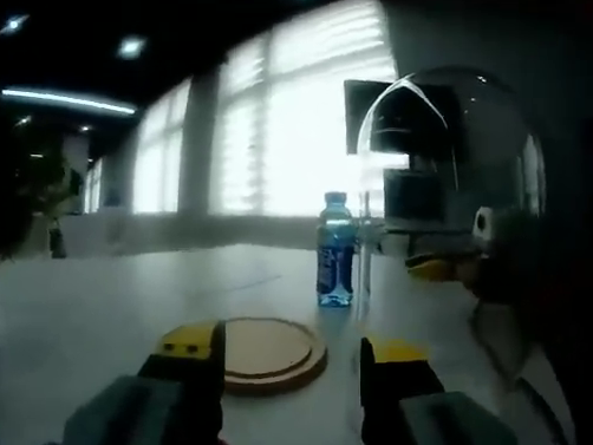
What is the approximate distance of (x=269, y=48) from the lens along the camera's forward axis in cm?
203.9

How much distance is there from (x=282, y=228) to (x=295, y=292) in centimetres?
140.7

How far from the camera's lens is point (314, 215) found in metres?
1.797

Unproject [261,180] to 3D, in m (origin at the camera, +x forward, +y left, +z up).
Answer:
(2.076, 0.295, 0.360)

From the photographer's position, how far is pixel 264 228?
6.785 feet

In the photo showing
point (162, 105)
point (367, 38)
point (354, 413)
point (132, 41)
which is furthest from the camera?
point (162, 105)

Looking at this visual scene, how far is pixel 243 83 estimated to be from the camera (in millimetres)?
2229

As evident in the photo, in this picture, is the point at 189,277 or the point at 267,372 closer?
the point at 267,372

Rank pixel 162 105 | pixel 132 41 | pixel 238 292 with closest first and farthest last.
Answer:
pixel 238 292, pixel 132 41, pixel 162 105

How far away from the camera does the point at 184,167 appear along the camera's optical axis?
9.123 feet

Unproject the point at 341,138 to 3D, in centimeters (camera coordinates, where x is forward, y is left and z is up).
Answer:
(165.6, -31.7, 58.6)

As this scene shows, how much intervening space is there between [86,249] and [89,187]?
14.859ft

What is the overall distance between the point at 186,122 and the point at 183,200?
1.041m

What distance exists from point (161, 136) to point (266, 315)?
3.765m

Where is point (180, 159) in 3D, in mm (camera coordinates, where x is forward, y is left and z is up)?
(2864, 1483, 796)

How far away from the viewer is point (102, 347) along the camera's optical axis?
220 millimetres

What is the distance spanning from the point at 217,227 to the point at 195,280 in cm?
185.9

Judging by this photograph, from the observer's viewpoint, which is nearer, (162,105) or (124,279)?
(124,279)

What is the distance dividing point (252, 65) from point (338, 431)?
2.735 metres

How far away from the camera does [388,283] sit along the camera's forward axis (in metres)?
0.619

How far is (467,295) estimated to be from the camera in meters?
0.447

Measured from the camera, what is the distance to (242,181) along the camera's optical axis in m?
2.206

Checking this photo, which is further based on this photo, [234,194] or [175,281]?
[234,194]
